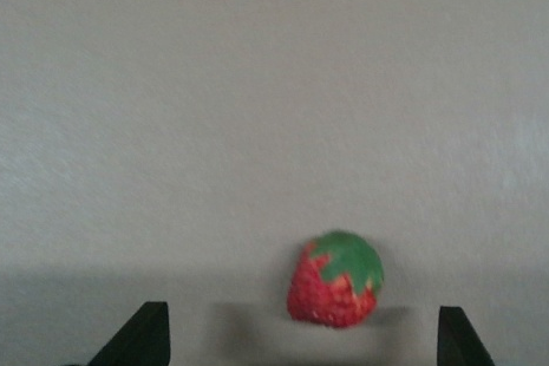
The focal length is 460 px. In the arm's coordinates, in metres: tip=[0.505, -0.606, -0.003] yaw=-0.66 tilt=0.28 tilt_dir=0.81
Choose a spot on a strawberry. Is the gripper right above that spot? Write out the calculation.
Strawberry: at (338, 278)
Going straight down, the gripper lands at: (304, 329)
Error right in the image ≈ 0.012 m
Error up in the image ≈ 0.020 m
Image right, in the arm's axes = (cos(yaw), sin(yaw)) = (cos(-0.66), sin(-0.66)) = (0.790, -0.613)
Image up, in the arm's axes = (-sin(yaw), cos(yaw)) = (0.613, 0.790)
Move = error right × image right + error up × image up = 0.012 × (0.790, -0.613) + 0.020 × (0.613, 0.790) = (0.022, 0.008) m
New position = tip + move = (0.505, -0.606) + (0.022, 0.008) = (0.527, -0.598) m
Distance to move = √(0.022² + 0.008²) = 0.023 m
Lined up (within 0.02 m)? 0.023 ≥ 0.02, so no
